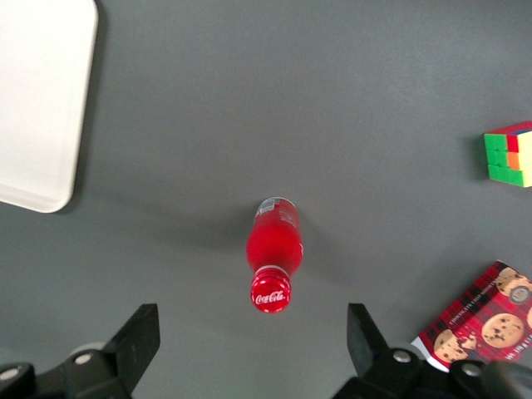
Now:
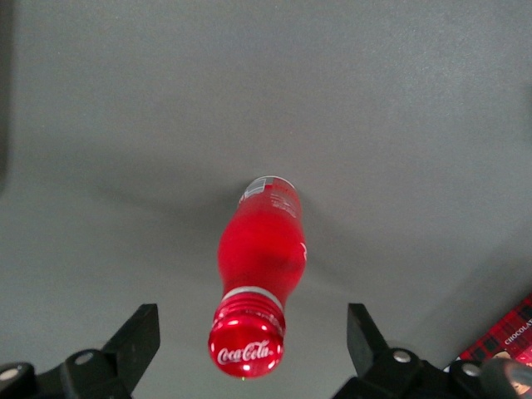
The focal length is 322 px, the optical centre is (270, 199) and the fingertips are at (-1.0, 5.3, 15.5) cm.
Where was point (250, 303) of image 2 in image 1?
[273, 272]
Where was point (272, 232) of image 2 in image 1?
[281, 236]
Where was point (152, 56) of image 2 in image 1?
[195, 111]
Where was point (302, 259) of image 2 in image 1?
[300, 254]
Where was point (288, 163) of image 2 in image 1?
[290, 188]
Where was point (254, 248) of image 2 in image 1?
[271, 245]
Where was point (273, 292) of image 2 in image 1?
[284, 268]
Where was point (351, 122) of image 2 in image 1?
[335, 160]
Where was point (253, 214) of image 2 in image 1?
[268, 225]
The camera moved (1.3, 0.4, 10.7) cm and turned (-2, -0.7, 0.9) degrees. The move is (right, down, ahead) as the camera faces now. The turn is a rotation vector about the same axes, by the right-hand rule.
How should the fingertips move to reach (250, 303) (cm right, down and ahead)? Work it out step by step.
In image 1: (273, 272)
Lens distortion: small
Corrected for the turn = (273, 272) rotated by (2, 0.7, -0.9) degrees = (278, 260)
Parallax in y = 260 − 303 = -43 px
Pixels from centre = 260 − 199 = 61 px
Depth = (focal length × move down − pixels from centre × move ahead) ÷ parallax = (322 × 0.4 − 61 × 10.7) ÷ (-43) = (128.8 − 652.7) ÷ (-43) = -523.9 ÷ (-43) = 12.2 cm
Right of the camera = (x − centre x) × depth ÷ focal length = (250 − 270) × 12.2 ÷ 322 = -0.8 cm
Down from the camera = (y − centre y) × depth ÷ focal length = (303 − 199) × 12.2 ÷ 322 = 3.9 cm
Offset = (right, down, depth) − fingertips = (-0.8, 3.9, 12.2) − (-1.0, 5.3, 15.5) = (0.2, -1.4, -3.3) cm
If I closed now, would that point be between the fingertips? maybe
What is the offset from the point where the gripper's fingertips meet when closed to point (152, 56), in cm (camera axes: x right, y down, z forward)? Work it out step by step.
In image 1: (195, 111)
Lens distortion: small
Corrected for the turn = (195, 111) rotated by (2, 0.7, -0.9) degrees = (197, 100)
Parallax in x = 197 − 152 = 45 px
Pixels from centre = 197 − 270 = -73 px
Depth = (focal length × move right − pixels from centre × move ahead) ÷ parallax = (322 × 1.3 − (-73) × 10.7) ÷ 45 = (418.6 − (-781.1)) ÷ 45 = 1199.7 ÷ 45 = 26.7 cm
Right of the camera ≈ -9.9 cm
Down from the camera ≈ -12.1 cm
Offset = (right, down, depth) − fingertips = (-9.9, -12.1, 26.7) − (-1.0, 5.3, 15.5) = (-8.9, -17.4, 11.2) cm
If I closed now, would that point be between the fingertips? no
